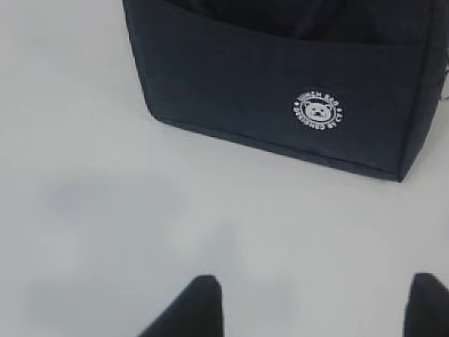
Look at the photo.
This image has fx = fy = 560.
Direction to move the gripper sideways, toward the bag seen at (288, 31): left.
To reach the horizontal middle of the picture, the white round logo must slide left.
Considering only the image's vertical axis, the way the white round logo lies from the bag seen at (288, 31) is down.
